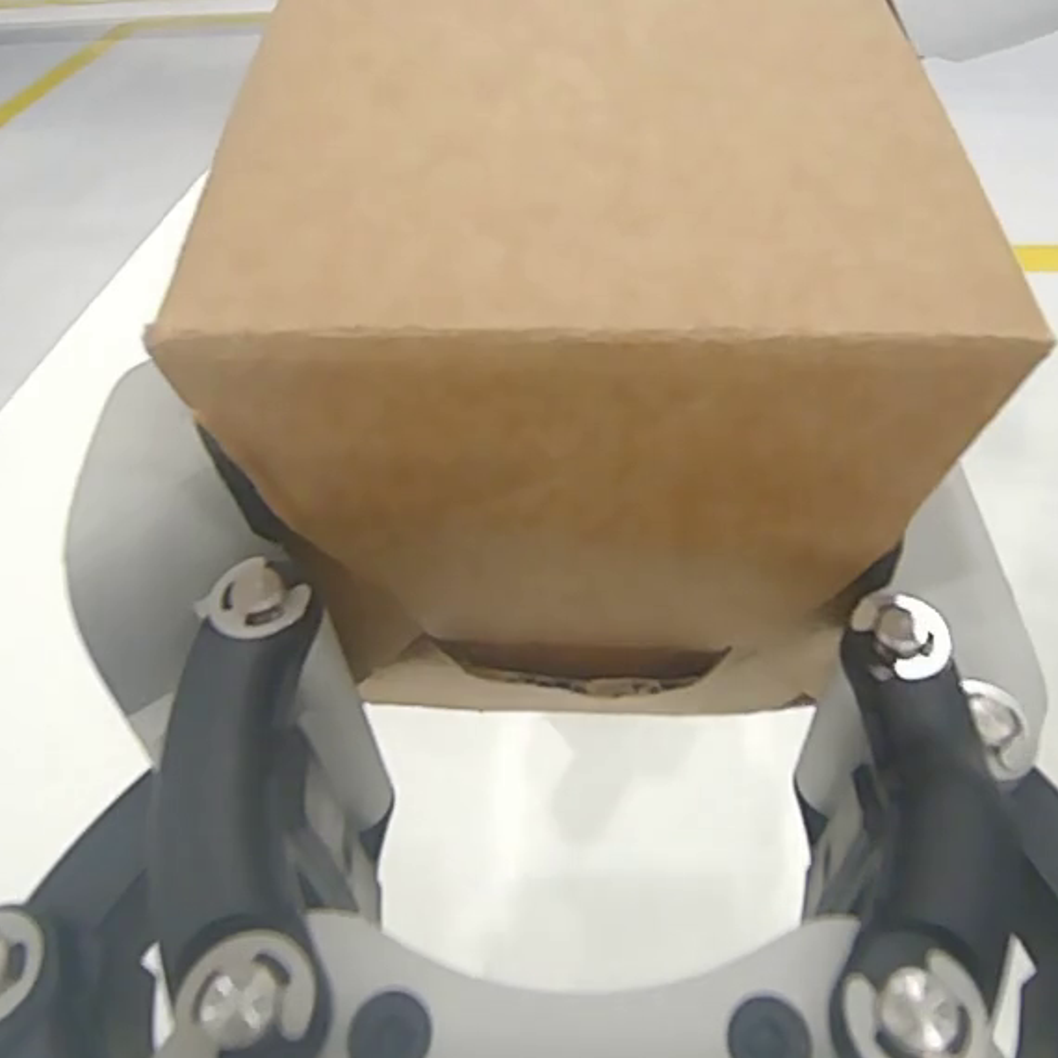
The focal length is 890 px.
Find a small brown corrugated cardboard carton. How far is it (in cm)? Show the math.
Pixel: (602, 292)
Opposite edges: (162, 308), (1044, 324)
Apparent size = sqrt((1044 - 162)**2 + (324 - 308)**2) = 882 px
Actual size ~ 7.3 cm
Depth = focal length * actual size / apparent size = 890 * 7.3 / 882 = 7.4 cm
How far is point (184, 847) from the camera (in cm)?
6.9
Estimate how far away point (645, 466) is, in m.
0.08
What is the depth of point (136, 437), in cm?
10.0
